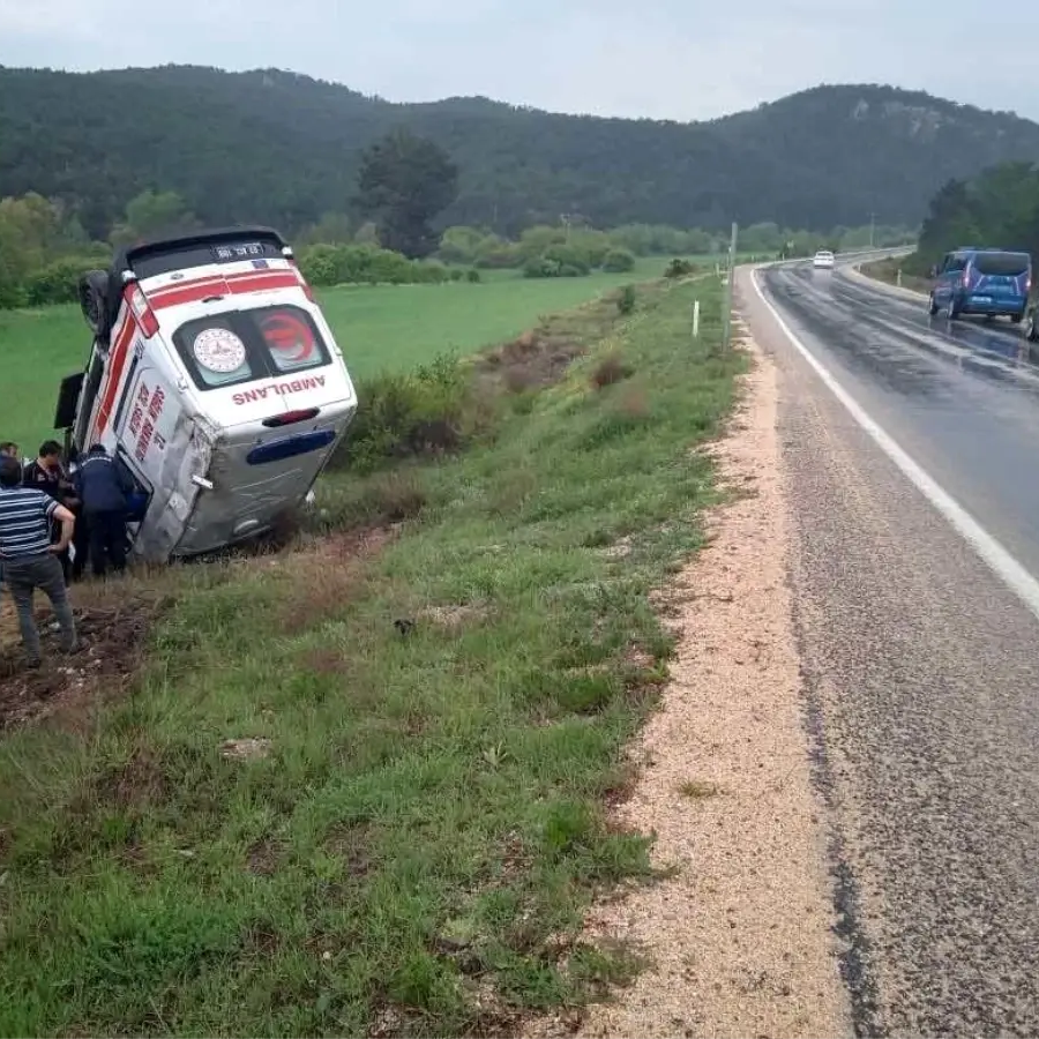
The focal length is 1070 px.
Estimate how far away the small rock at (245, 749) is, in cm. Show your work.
Opposite edges: (220, 750), (270, 745)
Real span: about 25.1 cm
Span in the image = sqrt((270 - 220)^2 + (750 - 745)^2) = 50 px
Depth = focal length * real span / span in the image = 1070 * 25.1 / 50 = 537.1 cm
